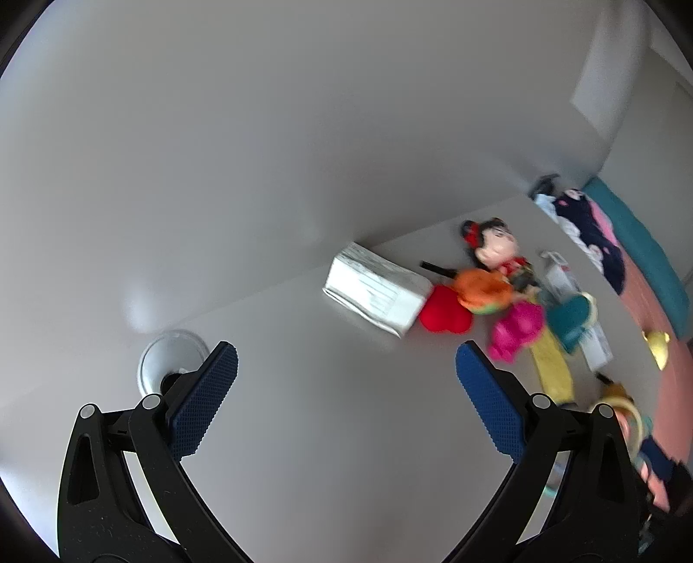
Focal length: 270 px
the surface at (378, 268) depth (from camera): 21.9 centimeters
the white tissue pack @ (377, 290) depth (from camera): 20.7 centimeters
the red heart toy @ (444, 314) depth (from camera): 20.2 centimeters
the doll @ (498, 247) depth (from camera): 23.6 centimeters
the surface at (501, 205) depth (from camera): 37.2 centimeters
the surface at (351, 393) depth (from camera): 16.9 centimeters
